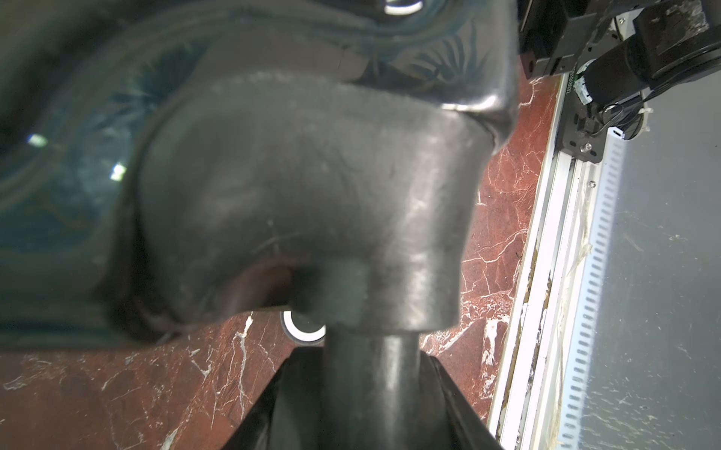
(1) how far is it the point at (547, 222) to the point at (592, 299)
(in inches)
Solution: Around 4.7 in.
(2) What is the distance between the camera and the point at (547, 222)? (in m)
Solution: That's 0.348 m.
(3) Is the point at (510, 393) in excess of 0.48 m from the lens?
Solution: nope
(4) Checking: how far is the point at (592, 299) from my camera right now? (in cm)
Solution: Somewhere near 35.0 cm.
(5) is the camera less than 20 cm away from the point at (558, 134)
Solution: nope
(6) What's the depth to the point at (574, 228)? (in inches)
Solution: Close to 14.0 in.
